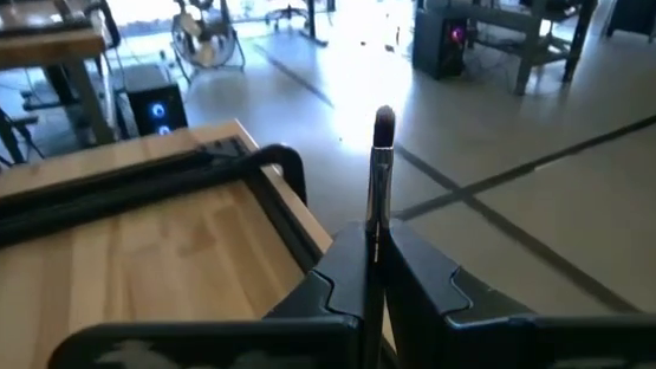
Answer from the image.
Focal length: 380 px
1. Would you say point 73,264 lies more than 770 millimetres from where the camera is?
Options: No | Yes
No
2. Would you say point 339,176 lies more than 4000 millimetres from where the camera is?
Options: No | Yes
No
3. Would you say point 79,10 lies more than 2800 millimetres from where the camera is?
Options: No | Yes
No
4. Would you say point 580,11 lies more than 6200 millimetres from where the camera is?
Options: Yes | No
No
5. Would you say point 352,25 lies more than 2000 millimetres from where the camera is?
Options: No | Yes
Yes
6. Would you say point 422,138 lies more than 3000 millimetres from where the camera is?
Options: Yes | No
No
